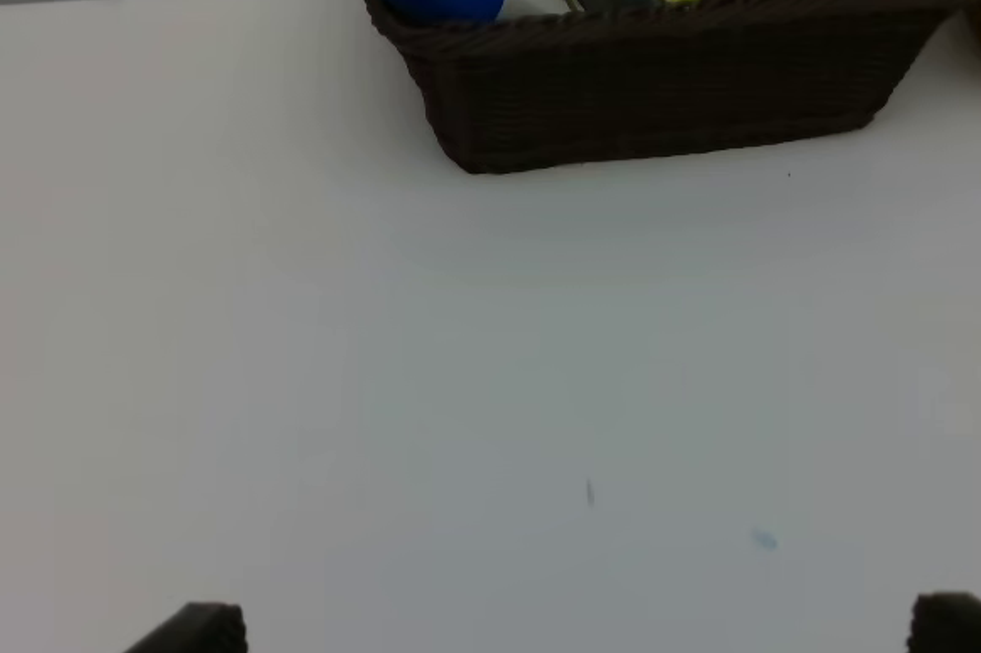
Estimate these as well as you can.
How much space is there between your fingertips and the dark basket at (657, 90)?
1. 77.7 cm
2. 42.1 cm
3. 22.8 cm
2. 42.1 cm
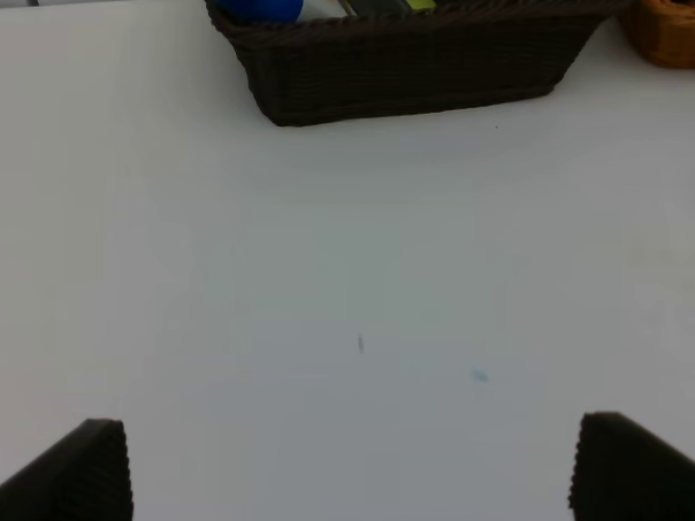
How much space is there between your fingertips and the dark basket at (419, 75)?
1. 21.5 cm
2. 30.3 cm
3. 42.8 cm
3. 42.8 cm
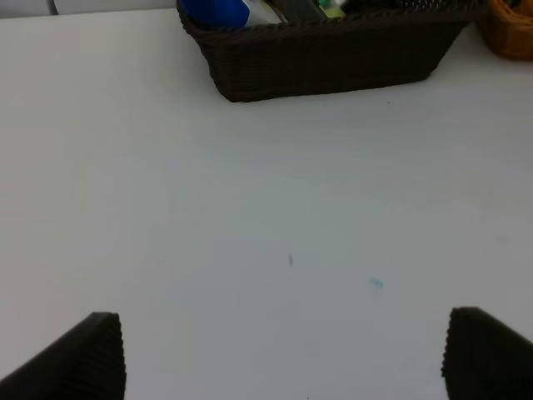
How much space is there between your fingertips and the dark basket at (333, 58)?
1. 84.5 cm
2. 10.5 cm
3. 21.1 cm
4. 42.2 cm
4. 42.2 cm
